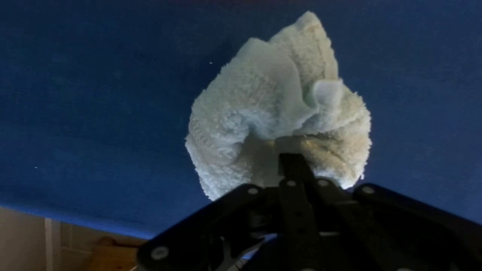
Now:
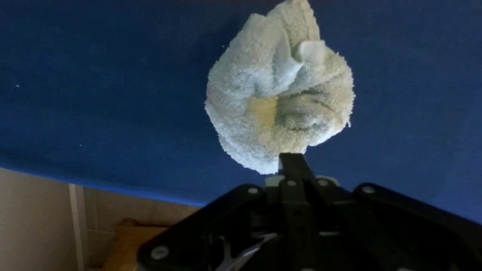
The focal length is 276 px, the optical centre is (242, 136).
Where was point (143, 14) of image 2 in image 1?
[118, 21]
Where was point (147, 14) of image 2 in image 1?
[122, 20]
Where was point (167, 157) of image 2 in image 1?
[139, 187]
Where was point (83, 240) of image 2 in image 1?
[56, 258]
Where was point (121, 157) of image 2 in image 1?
[84, 184]
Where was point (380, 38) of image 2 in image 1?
[390, 65]
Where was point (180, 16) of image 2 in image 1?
[161, 26]
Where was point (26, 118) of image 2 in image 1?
out of view
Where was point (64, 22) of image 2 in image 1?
[24, 24]
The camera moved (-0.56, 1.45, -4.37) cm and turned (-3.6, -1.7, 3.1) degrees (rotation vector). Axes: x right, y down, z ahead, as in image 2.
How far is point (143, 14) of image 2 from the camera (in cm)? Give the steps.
Match in image 1: (118, 21)
Lens distortion: small
Without the rotation = (118, 21) rotated by (3.6, 1.7, -3.1) degrees = (118, 9)
Parallax in x = 118 - 143 = -25 px
Pixels from centre = 118 - 242 = -124 px
Depth = (focal length * move right - pixels from centre * move ahead) / parallax = (276 * (-0.56) - (-124) * (-4.37)) / (-25) = (-154.56 - 541.88) / (-25) = -696.44 / (-25) = 27.9 cm
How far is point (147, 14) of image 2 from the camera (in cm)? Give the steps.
Match in image 1: (122, 20)
Lens distortion: small
Without the rotation = (122, 20) rotated by (3.6, 1.7, -3.1) degrees = (122, 7)
Parallax in x = 122 - 147 = -25 px
Pixels from centre = 122 - 242 = -120 px
Depth = (focal length * move right - pixels from centre * move ahead) / parallax = (276 * (-0.56) - (-120) * (-4.37)) / (-25) = (-154.56 - 524.4) / (-25) = -678.96 / (-25) = 27.2 cm
